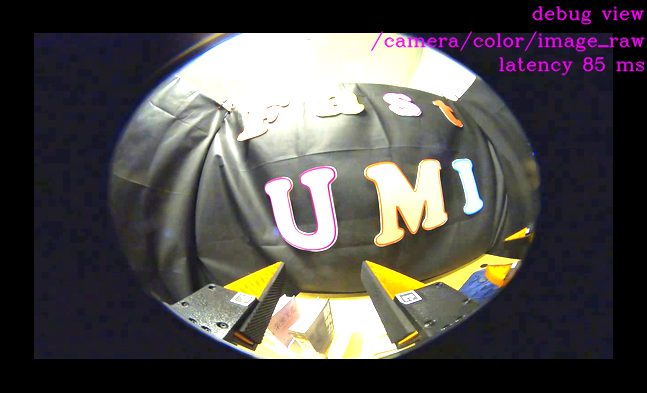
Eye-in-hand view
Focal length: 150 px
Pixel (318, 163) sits 510 millimeters from the camera.
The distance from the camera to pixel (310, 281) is 513 millimeters.
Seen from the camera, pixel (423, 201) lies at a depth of 426 millimeters.
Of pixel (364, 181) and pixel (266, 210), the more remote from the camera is pixel (266, 210).
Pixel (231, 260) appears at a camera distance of 471 millimeters.
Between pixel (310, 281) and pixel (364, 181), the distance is 498 millimeters.
